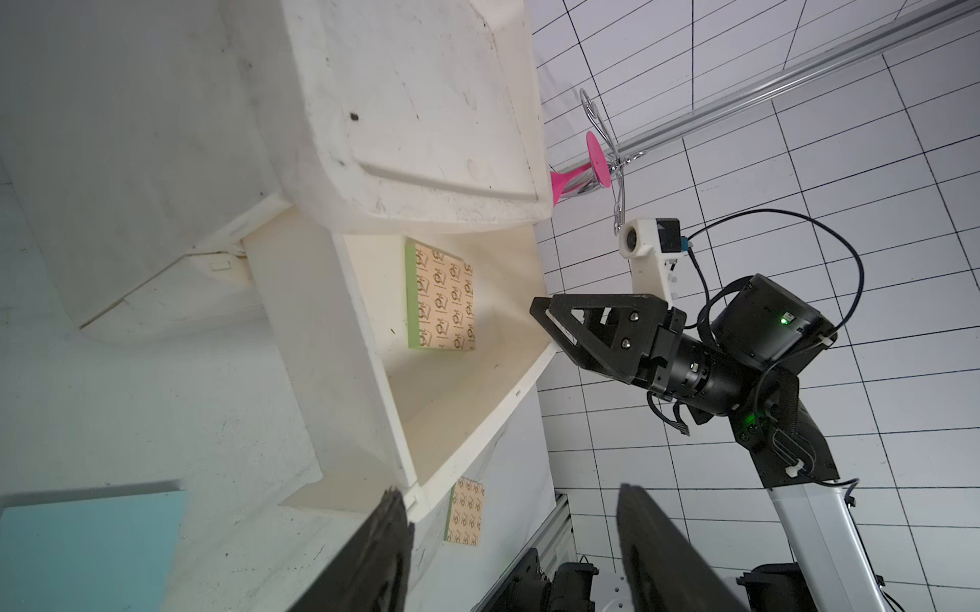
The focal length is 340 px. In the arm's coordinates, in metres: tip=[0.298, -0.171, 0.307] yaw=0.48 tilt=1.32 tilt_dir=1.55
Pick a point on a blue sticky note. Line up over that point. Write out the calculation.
Blue sticky note: at (100, 549)
Where the gripper would land: (102, 517)
Offset right in the image ≈ 0.006 m
Offset up in the image ≈ -0.016 m
Image right, in the arm's axes = (cos(yaw), sin(yaw)) = (cos(0.48), sin(0.48)) = (0.887, 0.462)
Image up, in the arm's axes = (-sin(yaw), cos(yaw)) = (-0.462, 0.887)
Move = offset right × image right + offset up × image up = 0.006 × (0.887, 0.462) + (-0.016) × (-0.462, 0.887) = (0.013, -0.011) m
Target = tip + move = (0.298, -0.171) + (0.013, -0.011) = (0.311, -0.182) m
Length of the move = √(0.013² + (-0.011)²) = 0.017 m
Already lined up (within 0.02 m)? 0.017 < 0.02, so yes
